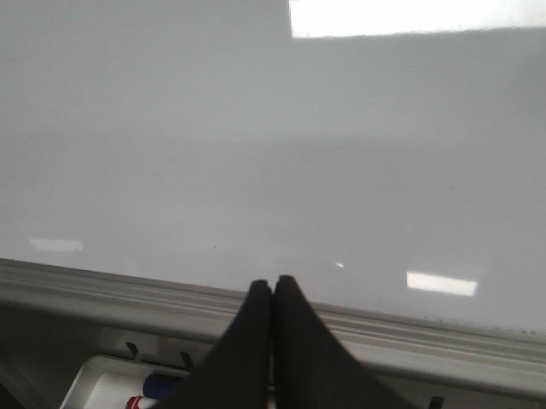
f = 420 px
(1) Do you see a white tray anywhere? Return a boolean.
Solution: true
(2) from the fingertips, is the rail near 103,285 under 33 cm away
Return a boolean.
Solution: true
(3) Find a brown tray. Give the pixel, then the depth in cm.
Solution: I don't see any brown tray in this image.
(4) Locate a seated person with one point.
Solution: I can't answer that: there isn't a seated person in the photo.
